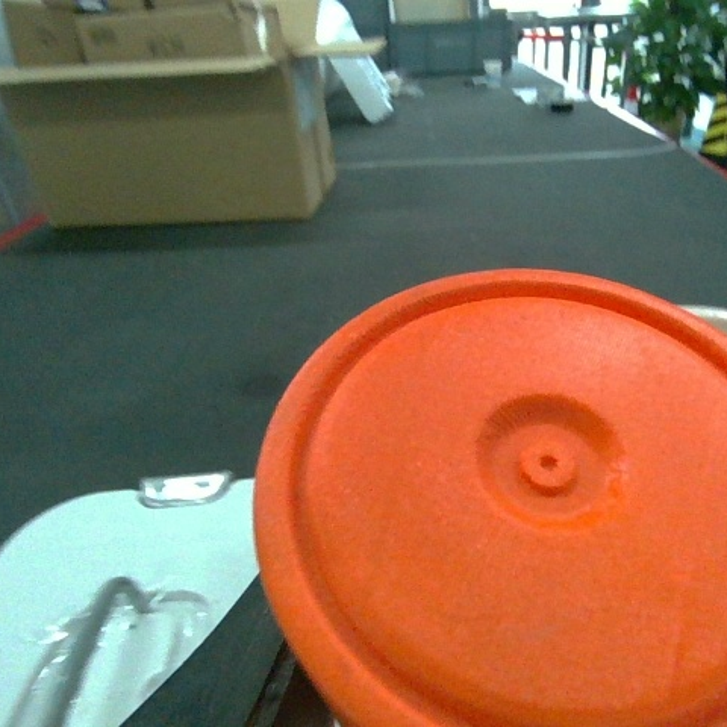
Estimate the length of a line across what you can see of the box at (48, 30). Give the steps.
Actual span ≈ 10.1 cm
Endpoints: (9, 34), (74, 28)
Span in pixels = √((74 − 9)² + (34 − 28)²) = 65 px
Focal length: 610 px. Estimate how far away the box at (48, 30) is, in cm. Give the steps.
Depth = focal length × actual span / span in pixels = 610 × 10.1 / 65 = 94.8 cm
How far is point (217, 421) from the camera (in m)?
0.56
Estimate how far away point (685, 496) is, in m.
0.06
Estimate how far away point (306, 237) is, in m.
0.96
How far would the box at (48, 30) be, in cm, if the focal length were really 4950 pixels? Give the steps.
Depth = focal length × actual span / span in pixels = 4950 × 10.1 / 65 = 769.2 cm
